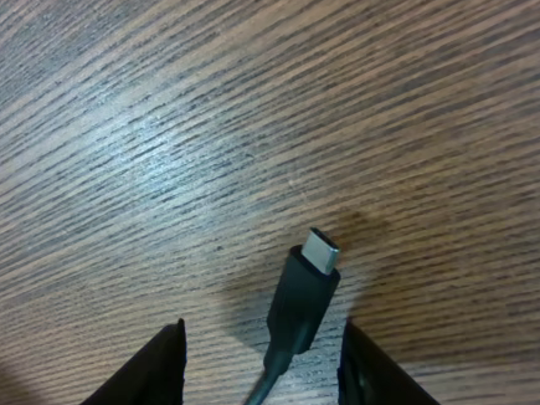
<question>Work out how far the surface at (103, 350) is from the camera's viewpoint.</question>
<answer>127mm.</answer>
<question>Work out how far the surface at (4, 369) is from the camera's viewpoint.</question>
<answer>146mm.</answer>
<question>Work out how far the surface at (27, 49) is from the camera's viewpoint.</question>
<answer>105mm.</answer>
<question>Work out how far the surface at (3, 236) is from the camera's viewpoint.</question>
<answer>128mm.</answer>
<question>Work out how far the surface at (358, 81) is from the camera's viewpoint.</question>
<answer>83mm.</answer>
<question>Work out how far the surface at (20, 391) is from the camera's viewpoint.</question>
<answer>147mm.</answer>
